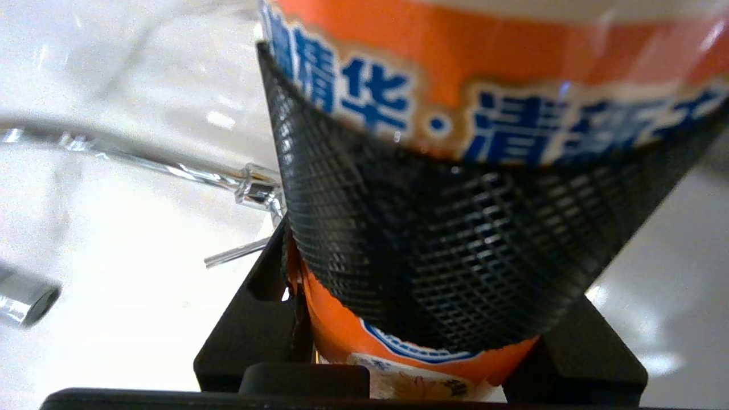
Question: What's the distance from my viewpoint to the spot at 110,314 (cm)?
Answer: 47.8

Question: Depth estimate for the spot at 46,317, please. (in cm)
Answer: 46.3

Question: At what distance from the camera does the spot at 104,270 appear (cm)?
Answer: 44.9

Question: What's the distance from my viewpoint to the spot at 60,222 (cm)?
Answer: 41.3

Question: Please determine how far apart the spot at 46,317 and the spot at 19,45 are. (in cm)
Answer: 33.0

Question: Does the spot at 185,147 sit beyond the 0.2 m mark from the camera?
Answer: Yes.

